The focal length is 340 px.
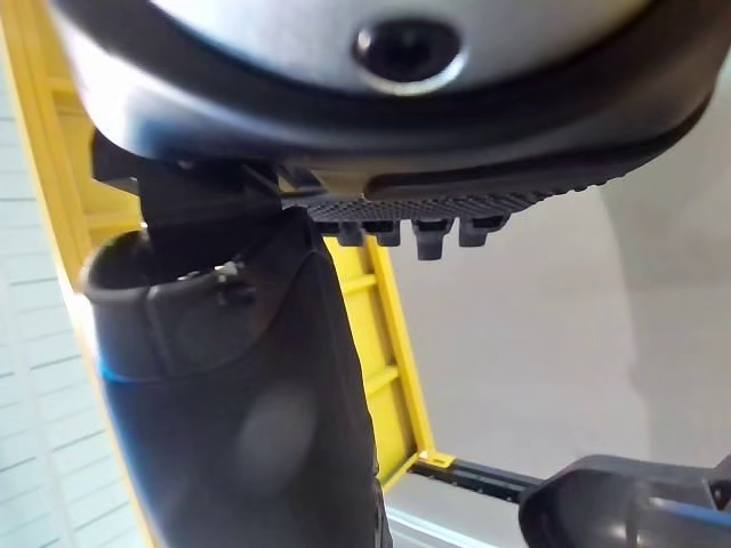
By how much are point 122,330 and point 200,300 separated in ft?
0.046

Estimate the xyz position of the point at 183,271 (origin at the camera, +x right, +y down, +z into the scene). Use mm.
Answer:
(-31, -1, 57)

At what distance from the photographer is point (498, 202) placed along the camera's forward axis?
76mm

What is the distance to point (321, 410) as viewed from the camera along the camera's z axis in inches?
2.63

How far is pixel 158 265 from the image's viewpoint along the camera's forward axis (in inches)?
2.28

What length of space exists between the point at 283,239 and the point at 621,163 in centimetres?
6.1

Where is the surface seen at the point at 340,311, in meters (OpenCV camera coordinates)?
(-0.007, 0.007, 0.075)

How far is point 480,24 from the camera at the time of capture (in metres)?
0.042

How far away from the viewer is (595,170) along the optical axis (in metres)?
0.061

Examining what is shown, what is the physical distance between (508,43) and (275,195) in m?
0.042

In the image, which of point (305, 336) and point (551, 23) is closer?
point (551, 23)

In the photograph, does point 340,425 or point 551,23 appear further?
point 340,425

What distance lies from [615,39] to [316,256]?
0.185ft

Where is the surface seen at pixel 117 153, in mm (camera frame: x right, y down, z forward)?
(-47, -23, 64)

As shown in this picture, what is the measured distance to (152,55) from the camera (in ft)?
0.149

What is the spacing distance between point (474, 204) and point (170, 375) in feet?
0.224

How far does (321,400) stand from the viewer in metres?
0.067

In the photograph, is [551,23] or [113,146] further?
[113,146]

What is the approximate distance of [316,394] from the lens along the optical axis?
66mm

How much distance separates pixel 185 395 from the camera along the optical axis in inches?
2.22
